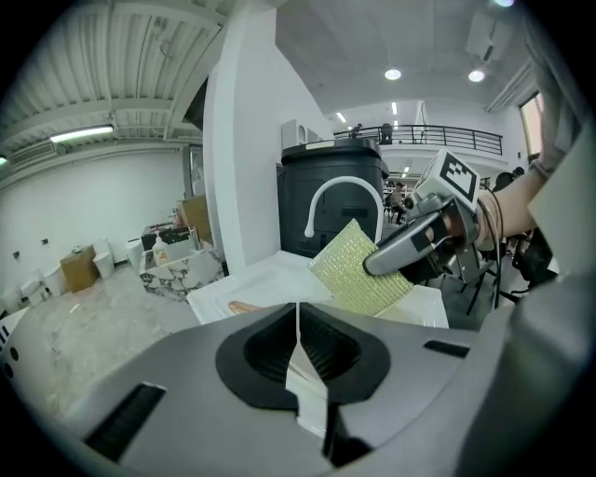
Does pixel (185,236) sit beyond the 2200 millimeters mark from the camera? nope
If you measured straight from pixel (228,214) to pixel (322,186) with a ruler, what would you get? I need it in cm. 44.4 centimeters
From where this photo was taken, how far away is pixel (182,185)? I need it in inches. 112.1 inches
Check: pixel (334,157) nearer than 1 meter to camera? yep
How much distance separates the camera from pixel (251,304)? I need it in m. 0.442 meters
